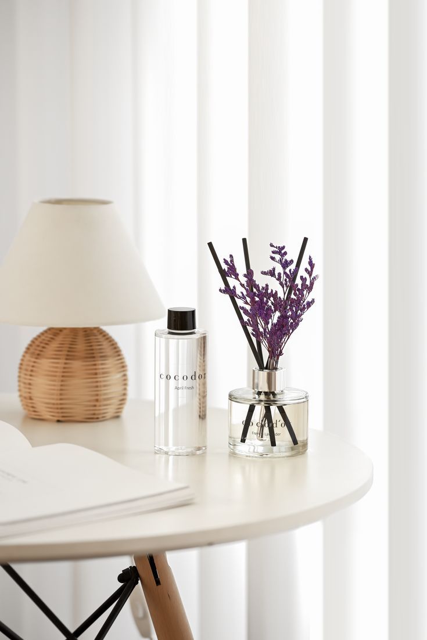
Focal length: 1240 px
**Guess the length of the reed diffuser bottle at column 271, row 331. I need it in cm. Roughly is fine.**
21 cm

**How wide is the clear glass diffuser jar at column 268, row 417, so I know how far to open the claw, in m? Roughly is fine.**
0.08 m

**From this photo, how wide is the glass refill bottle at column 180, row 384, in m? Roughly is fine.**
0.05 m

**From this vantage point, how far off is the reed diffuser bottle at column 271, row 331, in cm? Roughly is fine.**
120 cm

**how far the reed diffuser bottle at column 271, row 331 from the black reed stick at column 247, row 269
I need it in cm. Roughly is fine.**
7 cm

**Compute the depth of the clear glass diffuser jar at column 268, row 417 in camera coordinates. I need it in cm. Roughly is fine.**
120 cm

